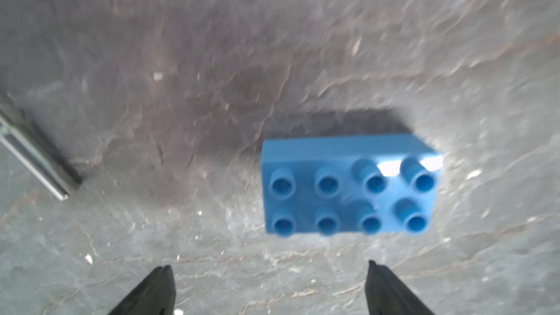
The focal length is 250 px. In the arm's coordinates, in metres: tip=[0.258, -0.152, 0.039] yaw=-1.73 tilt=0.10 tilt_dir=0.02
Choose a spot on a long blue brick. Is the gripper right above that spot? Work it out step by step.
Long blue brick: pixel (349, 190)
Where the gripper would land: (267, 231)
Gap right in the picture ≈ 0.030 m
Gap up in the picture ≈ 0.035 m
Picture right, in the arm's axes = (cos(yaw), sin(yaw)) = (cos(-1.73), sin(-1.73)) = (-0.159, -0.987)
Picture up, in the arm's axes = (-sin(yaw), cos(yaw)) = (0.987, -0.159)
Move = gap right × picture right + gap up × picture up = 0.030 × (-0.159, -0.987) + 0.035 × (0.987, -0.159) = (0.030, -0.035) m
Target = tip + move = (0.258, -0.152) + (0.030, -0.035) = (0.288, -0.187) m
Distance to move = √(0.030² + (-0.035)²) = 0.046 m
Lined up (within 0.02 m)? 0.046 ≥ 0.02, so no
